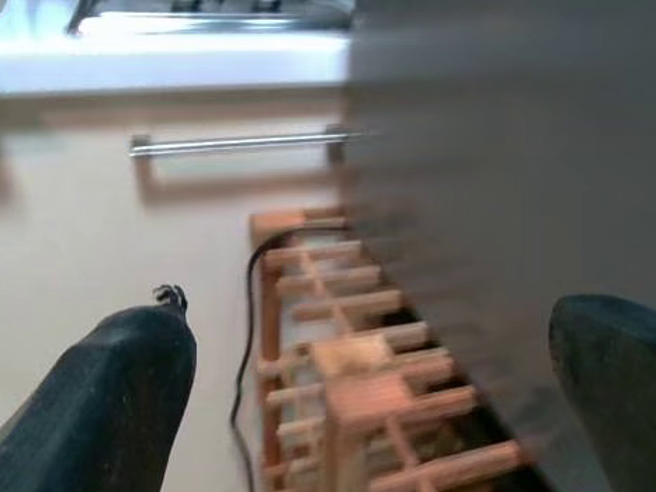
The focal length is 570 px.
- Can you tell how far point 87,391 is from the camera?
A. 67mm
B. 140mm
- A
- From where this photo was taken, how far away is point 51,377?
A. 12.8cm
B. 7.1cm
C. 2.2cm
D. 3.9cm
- B
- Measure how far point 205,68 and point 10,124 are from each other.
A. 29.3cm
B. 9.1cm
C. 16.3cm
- C
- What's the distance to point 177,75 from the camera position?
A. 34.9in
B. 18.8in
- B
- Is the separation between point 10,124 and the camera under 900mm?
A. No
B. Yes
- B
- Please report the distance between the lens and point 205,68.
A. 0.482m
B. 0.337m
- A
